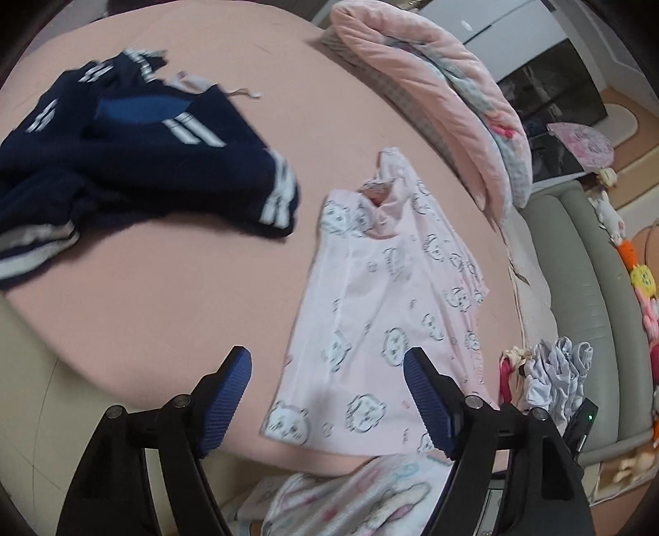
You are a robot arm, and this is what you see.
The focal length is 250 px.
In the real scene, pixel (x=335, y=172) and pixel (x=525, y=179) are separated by 30 inches, point to point.
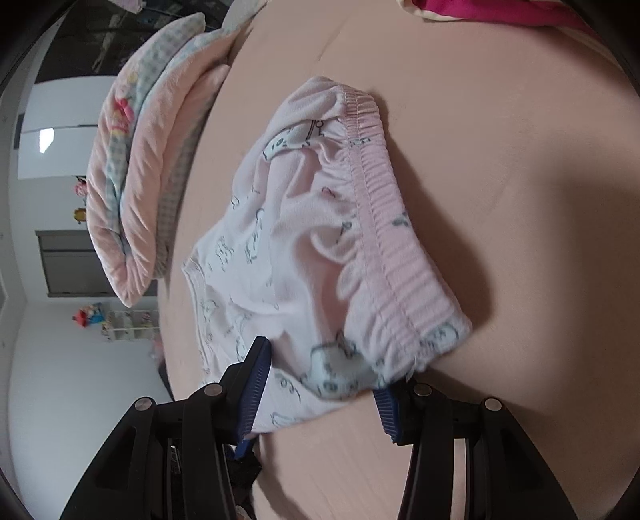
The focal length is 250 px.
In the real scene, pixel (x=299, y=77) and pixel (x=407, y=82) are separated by 5 inches, point to point.
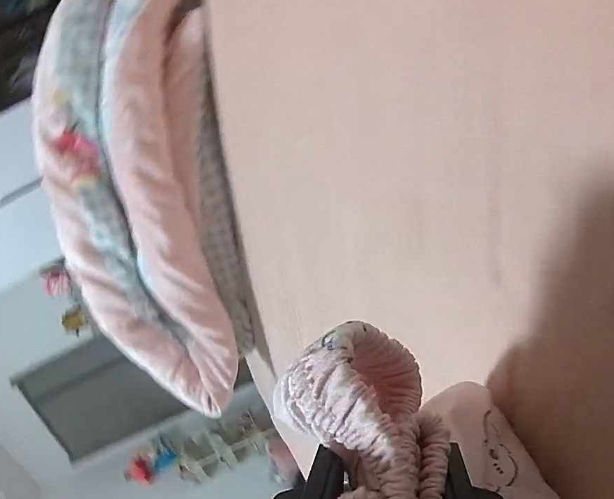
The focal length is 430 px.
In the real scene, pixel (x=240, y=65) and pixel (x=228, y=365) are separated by 24 inches, point to point.
